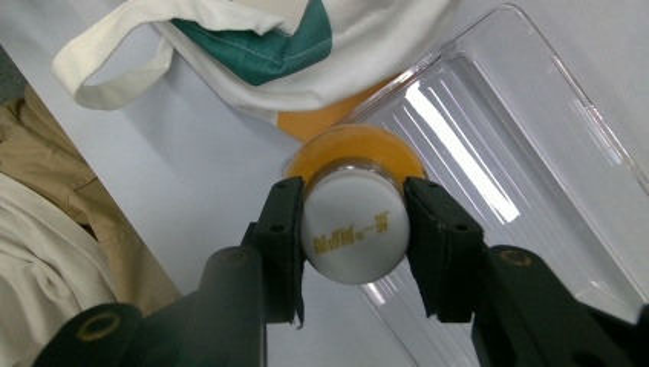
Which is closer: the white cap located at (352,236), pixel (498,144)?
The white cap located at (352,236).
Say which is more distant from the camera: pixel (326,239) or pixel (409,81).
Pixel (409,81).
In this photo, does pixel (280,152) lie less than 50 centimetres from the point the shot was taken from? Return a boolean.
True
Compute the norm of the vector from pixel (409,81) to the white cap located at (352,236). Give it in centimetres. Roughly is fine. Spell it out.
Nineteen centimetres.
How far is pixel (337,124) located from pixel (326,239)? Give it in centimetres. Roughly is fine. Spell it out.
Eighteen centimetres.
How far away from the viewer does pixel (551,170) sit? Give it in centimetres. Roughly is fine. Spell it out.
Twenty-four centimetres.
